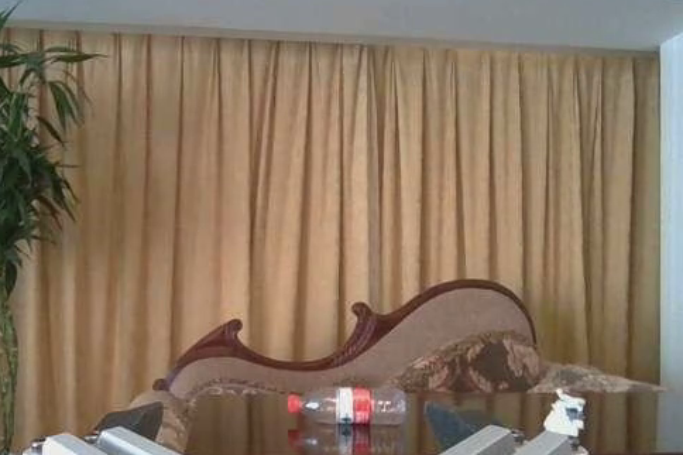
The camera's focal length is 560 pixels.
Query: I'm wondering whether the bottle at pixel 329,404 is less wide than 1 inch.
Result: No.
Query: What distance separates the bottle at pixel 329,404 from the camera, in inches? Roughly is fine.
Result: Approximately 39 inches.
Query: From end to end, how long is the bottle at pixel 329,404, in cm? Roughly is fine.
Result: Approximately 21 centimeters.
